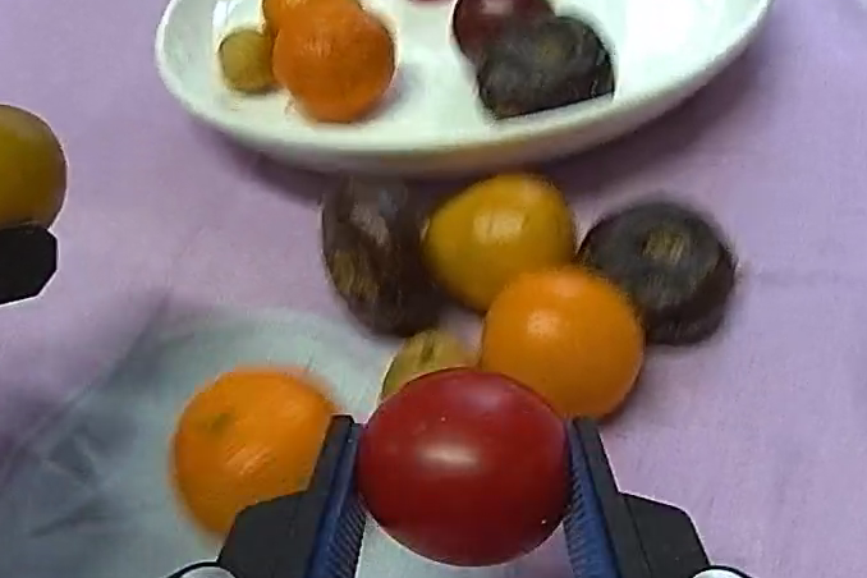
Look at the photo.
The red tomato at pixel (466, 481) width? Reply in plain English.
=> To grasp the red tomato at pixel (466, 481), the gripper must open about 29 mm.
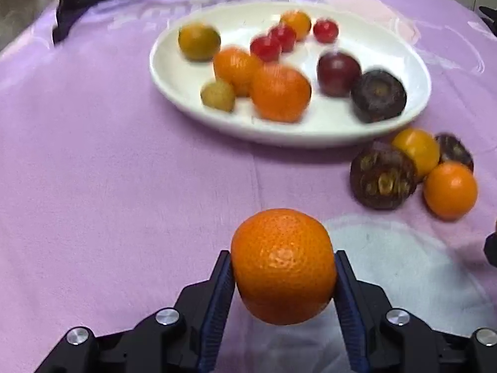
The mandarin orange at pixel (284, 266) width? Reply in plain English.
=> To grasp the mandarin orange at pixel (284, 266), the gripper must open about 36 mm.
